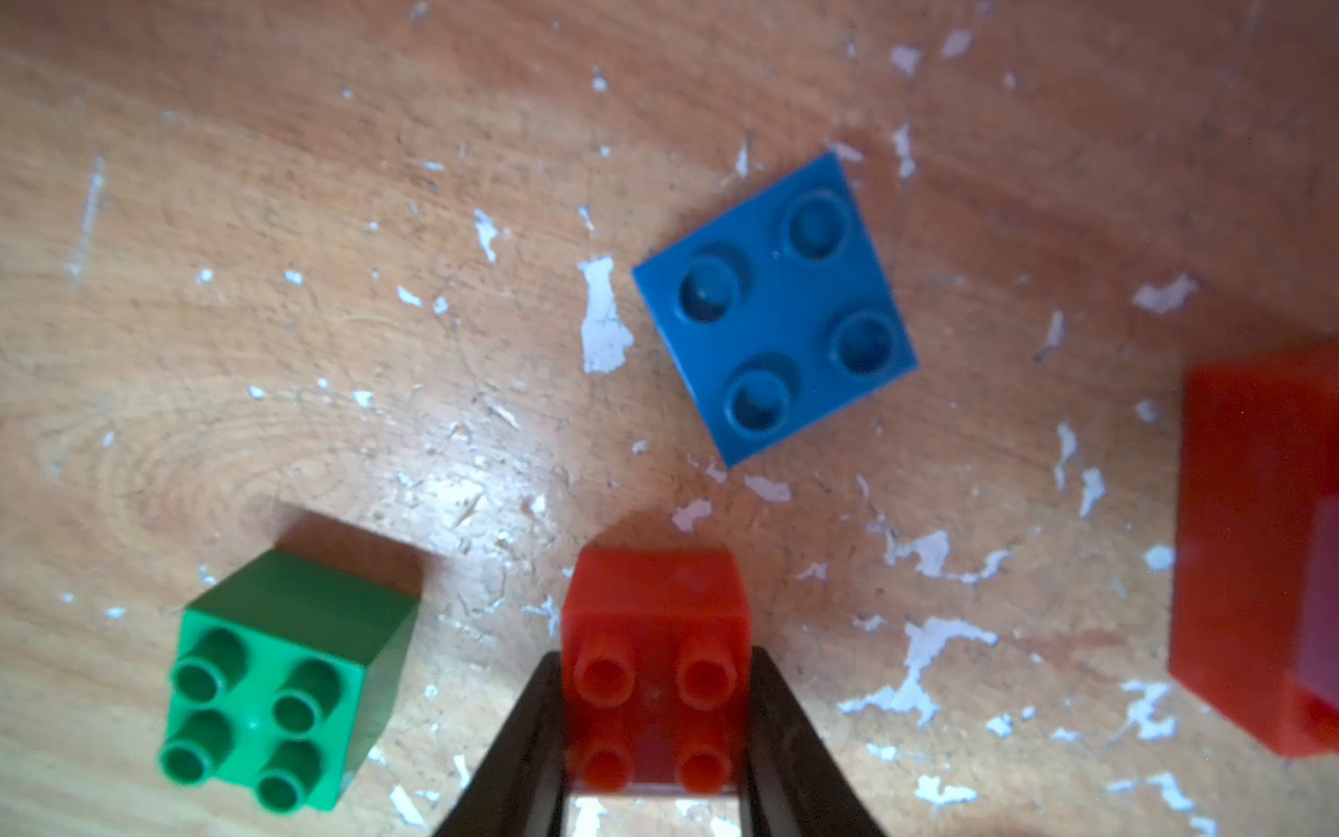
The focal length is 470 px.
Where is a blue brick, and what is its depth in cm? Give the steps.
Pixel: (775, 311)
Endpoints: (675, 365), (877, 258)
Size in pixels = sqrt((877 - 675)**2 + (365 - 258)**2) = 229 px
Physical size ~ 3.2 cm
Distance = focal length * physical size / size in pixels = 470 * 3.2 / 229 = 6.6 cm
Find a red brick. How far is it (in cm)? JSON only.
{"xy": [653, 616], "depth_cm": 7.5}
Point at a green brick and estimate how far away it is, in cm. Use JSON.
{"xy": [290, 674], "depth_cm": 8.0}
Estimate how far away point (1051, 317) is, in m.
0.09
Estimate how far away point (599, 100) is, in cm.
7.9
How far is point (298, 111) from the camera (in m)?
0.08
